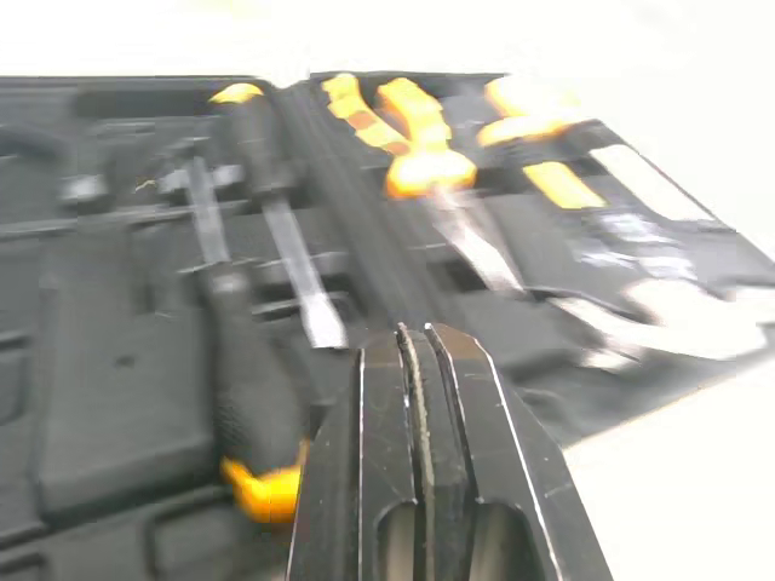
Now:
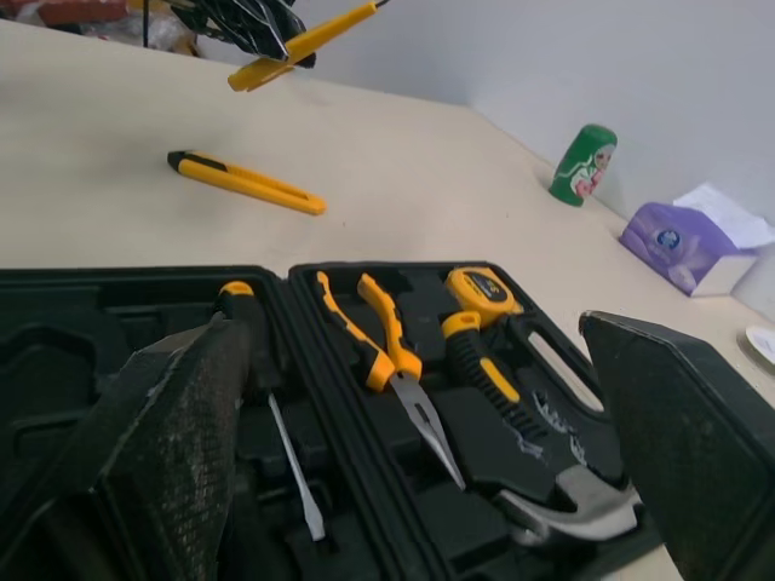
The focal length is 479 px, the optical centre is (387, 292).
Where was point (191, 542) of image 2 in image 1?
on the gripper
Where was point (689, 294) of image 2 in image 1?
out of view
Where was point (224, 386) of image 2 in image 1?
on the gripper
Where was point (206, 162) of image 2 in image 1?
out of view
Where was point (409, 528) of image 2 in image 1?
hidden
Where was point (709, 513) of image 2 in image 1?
on the gripper
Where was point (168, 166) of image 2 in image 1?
out of view
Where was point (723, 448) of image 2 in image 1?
on the gripper
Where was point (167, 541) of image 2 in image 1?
on the gripper
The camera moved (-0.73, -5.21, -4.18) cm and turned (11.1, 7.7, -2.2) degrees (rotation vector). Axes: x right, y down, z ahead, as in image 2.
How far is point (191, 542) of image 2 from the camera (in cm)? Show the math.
In image 1: it moves with the camera, so can't triangulate
Estimated depth ≈ 6.5 cm
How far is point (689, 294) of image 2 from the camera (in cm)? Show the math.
In image 1: out of view, so can't triangulate
Estimated depth ≈ 55.3 cm
